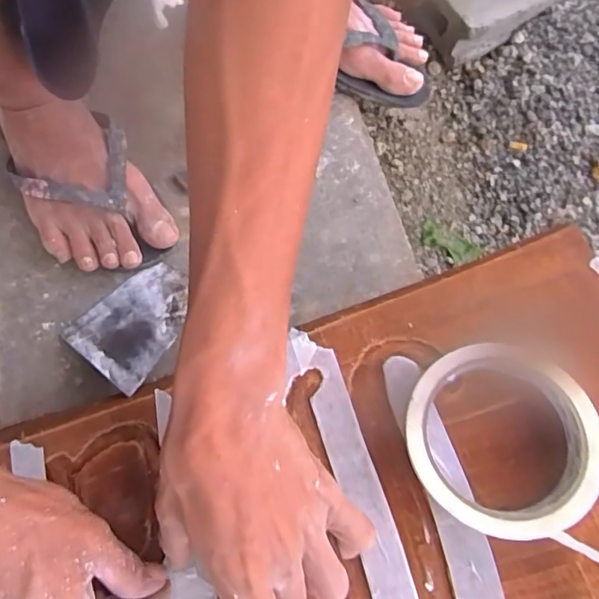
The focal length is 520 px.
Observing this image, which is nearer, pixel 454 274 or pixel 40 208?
pixel 454 274

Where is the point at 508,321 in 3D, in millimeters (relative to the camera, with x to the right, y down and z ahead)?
(127, 12, 330)

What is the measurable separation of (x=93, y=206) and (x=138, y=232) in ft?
0.14

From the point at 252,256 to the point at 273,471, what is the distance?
0.11 m

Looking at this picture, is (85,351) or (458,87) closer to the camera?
(85,351)

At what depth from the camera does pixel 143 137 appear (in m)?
0.48

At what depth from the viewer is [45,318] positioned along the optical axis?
1.380 feet

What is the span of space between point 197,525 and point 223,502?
1.9 centimetres

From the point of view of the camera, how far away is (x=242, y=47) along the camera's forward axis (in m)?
0.19

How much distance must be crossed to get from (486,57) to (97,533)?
91.1 cm

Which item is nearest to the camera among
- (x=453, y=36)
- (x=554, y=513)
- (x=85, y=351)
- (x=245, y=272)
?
(x=245, y=272)

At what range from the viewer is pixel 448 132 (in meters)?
0.87

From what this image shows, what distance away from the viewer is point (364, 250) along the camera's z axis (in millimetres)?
462

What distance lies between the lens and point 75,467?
34.9cm

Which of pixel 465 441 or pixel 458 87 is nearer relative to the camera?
pixel 465 441

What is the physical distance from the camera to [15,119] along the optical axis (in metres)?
0.40

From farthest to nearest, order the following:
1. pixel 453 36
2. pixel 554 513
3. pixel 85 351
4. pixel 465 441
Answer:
1. pixel 453 36
2. pixel 85 351
3. pixel 465 441
4. pixel 554 513

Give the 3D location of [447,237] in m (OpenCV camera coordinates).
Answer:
(0.228, -0.098, 0.820)

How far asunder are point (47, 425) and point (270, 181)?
0.845 feet

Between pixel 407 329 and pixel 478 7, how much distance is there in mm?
694

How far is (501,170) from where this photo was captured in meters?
0.84

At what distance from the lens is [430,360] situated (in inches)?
13.11

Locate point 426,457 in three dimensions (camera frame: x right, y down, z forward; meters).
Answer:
(0.068, 0.085, 0.297)
